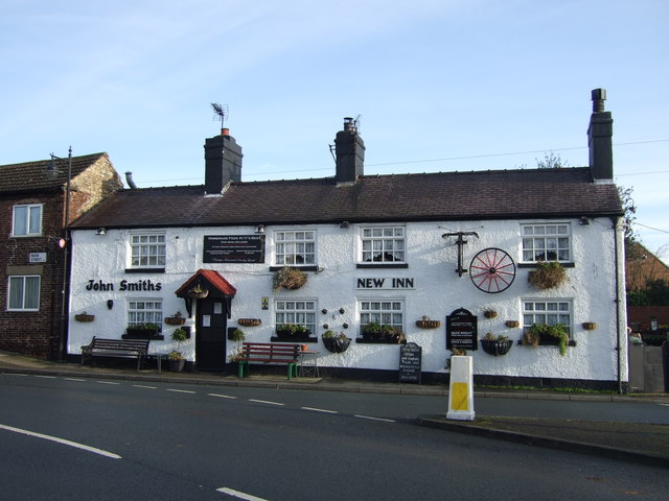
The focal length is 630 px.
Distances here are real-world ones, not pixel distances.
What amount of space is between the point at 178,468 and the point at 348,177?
47.8ft

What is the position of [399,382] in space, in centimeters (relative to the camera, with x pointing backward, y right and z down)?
(-1748, 181, 366)

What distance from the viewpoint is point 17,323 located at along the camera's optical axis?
21391mm

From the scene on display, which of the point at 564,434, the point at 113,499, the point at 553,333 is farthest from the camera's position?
the point at 553,333

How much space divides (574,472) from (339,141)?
592 inches

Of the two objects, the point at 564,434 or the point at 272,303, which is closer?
the point at 564,434

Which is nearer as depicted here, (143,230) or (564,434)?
(564,434)

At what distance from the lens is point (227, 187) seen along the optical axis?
2205cm

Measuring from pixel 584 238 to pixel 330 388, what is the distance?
7.86 metres

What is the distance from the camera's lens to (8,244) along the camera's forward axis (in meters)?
22.0

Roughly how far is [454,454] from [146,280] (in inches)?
555

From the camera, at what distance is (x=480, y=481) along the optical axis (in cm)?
692

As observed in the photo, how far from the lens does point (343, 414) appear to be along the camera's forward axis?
1165 cm

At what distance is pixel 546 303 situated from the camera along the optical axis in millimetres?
17078

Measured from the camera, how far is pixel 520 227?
1745 cm

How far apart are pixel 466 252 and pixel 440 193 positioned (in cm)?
239

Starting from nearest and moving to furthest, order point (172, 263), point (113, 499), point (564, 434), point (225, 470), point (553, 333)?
point (113, 499)
point (225, 470)
point (564, 434)
point (553, 333)
point (172, 263)

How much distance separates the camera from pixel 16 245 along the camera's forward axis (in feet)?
71.8

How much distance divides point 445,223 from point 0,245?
608 inches

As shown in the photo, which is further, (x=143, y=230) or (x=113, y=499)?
(x=143, y=230)

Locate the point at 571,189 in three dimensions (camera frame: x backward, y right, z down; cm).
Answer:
(-1809, 678, -175)

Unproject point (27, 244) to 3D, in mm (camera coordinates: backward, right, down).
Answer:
(-21688, -10526, -197)

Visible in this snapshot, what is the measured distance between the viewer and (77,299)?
2083 centimetres
